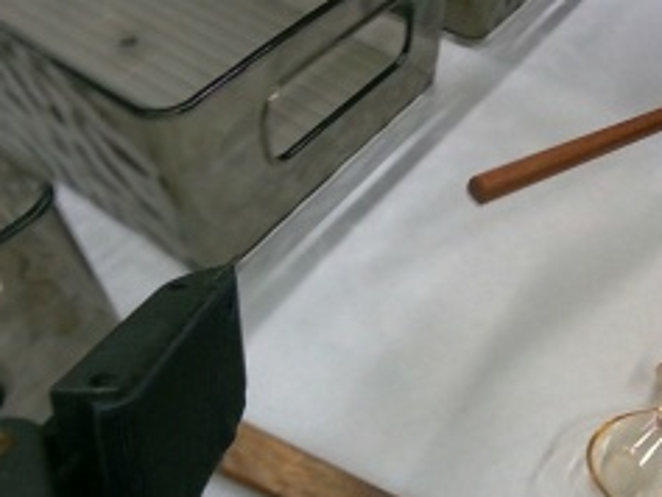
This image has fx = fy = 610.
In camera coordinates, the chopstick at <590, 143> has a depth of 18.0 centimeters.
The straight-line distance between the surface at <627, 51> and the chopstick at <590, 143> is 16.1 centimeters.
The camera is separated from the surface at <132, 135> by 17.6 centimeters.
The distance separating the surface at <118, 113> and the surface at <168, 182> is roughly 2.5 centimeters.
